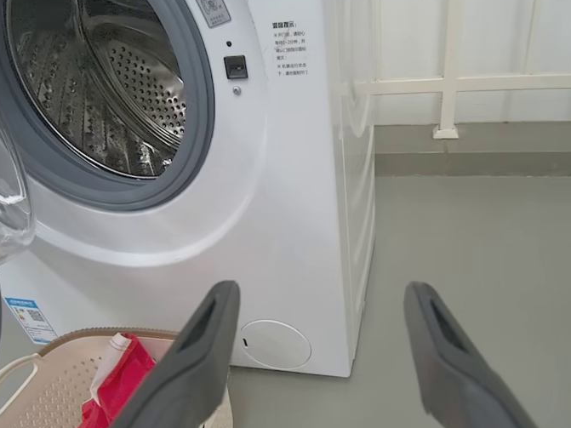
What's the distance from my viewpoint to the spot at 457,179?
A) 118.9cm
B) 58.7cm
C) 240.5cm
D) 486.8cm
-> A
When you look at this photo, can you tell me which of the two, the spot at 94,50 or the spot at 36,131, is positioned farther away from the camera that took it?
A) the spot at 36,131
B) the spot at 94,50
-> B
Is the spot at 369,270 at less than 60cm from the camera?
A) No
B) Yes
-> A
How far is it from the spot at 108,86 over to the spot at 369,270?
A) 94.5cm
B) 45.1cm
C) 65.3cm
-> C
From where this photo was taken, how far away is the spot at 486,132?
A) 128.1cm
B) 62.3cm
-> A
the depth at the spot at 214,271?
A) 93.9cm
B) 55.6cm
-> B
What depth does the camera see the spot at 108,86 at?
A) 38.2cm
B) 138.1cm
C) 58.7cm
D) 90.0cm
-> D
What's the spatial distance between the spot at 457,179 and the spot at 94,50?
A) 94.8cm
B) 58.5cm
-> A
